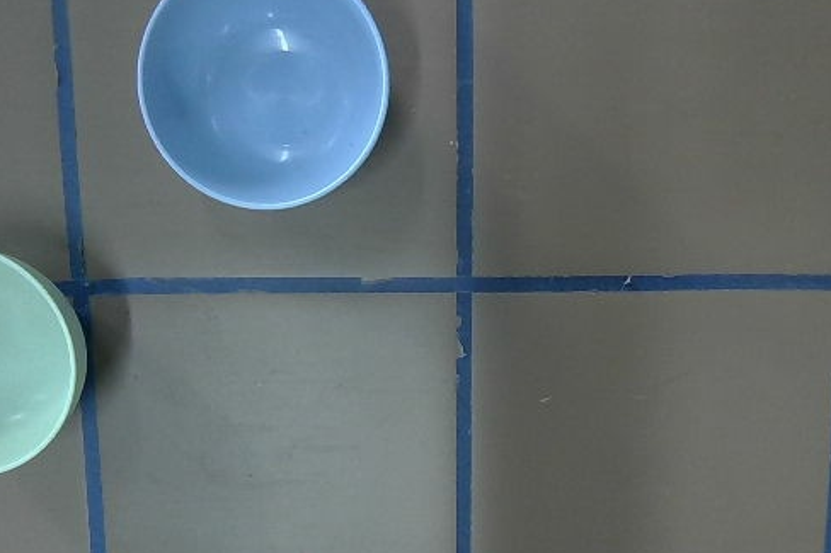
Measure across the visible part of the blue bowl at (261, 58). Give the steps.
Real size ≈ 13.3 cm
Edges: (138, 79), (387, 79)
Size in the image = 387 − 138 = 249 px
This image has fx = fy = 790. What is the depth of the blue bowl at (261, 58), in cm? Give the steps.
Distance from the camera = focal length × real size / size in the image = 790 × 13.3 / 249 = 42.2 cm
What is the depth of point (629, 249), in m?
0.487
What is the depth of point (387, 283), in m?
0.492
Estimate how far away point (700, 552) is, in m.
0.516
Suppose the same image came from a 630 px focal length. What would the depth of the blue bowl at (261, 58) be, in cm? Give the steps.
Distance from the camera = focal length × real size / size in the image = 630 × 13.3 / 249 = 33.7 cm
